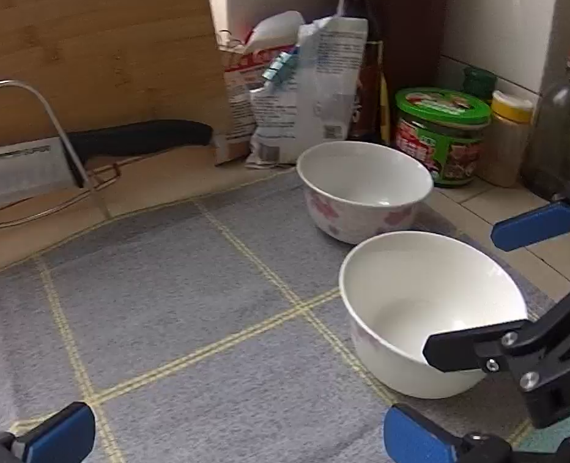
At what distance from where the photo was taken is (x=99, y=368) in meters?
0.26

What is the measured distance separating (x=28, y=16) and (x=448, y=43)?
1.577 feet

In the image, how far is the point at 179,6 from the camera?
37.5 cm

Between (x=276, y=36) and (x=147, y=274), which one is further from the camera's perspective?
(x=276, y=36)

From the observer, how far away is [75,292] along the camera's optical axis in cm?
31.0

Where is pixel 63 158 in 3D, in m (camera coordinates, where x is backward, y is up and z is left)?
(-0.335, 0.064, 0.175)

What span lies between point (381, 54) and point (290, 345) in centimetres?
34.5

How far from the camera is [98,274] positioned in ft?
1.07

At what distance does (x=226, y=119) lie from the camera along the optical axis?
16.60 inches

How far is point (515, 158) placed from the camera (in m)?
0.46

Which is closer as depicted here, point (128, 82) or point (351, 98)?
point (128, 82)

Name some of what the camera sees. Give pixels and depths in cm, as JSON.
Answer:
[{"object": "knife", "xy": [13, 176], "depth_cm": 31.7}, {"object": "grey checked cloth", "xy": [183, 317], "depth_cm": 29.4}, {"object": "bamboo board", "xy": [13, 42], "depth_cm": 30.0}, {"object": "tiled table", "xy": [477, 207], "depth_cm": 43.7}]

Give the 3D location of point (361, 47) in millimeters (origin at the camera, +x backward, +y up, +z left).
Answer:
(-439, 190, -81)

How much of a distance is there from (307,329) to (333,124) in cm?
24.5

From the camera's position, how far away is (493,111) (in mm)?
458

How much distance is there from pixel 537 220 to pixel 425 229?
0.525 feet

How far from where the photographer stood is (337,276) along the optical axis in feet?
1.10

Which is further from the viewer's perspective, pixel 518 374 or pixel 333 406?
pixel 333 406
